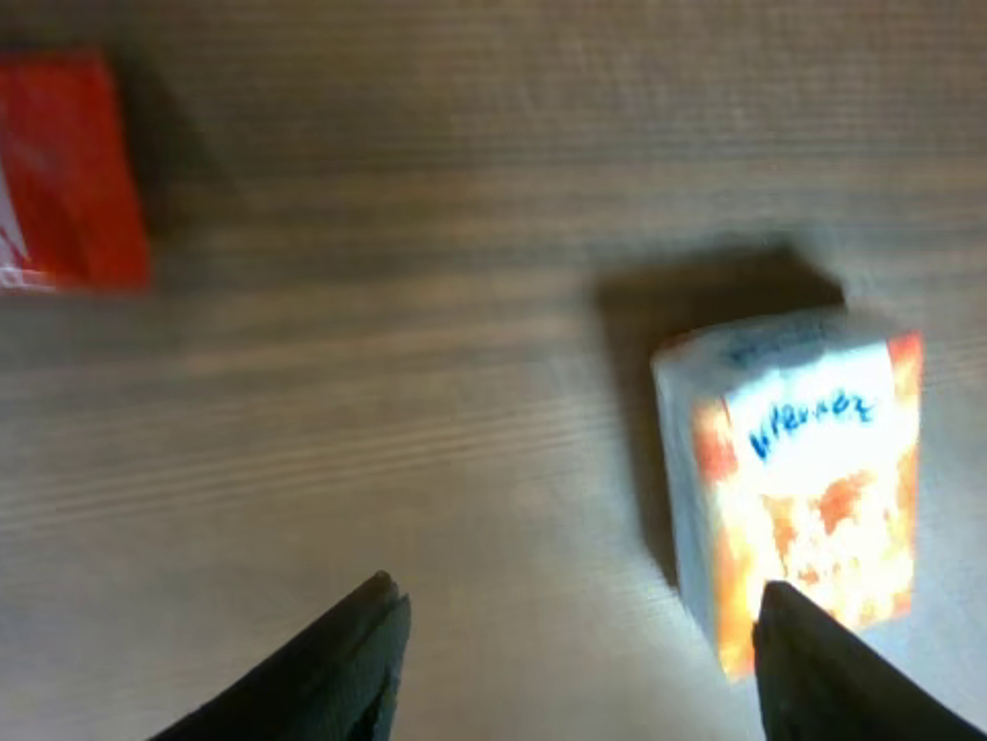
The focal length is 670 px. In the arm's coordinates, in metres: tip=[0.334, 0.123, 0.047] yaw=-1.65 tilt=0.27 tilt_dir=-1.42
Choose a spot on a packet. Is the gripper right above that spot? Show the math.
Packet: pixel (31, 202)
Going straight down, the gripper lands at: (508, 437)
Gap right in the picture ≈ -0.073 m
Gap up in the picture ≈ 0.053 m
Picture right, in the arm's axes = (cos(yaw), sin(yaw)) = (cos(-1.65), sin(-1.65)) = (-0.079, -0.997)
Picture up, in the arm's axes = (-sin(yaw), cos(yaw)) = (0.997, -0.079)
Move = gap right * picture right + gap up * picture up = -0.073 * (-0.079, -0.997) + 0.053 * (0.997, -0.079) = (0.059, 0.069) m
New position = tip + move = (0.334, 0.123) + (0.059, 0.069) = (0.393, 0.192) m
Distance to move = sqrt(0.059^2 + 0.069^2) = 0.091 m
Lined up (within 0.02 m)? 0.091 >= 0.02, so no
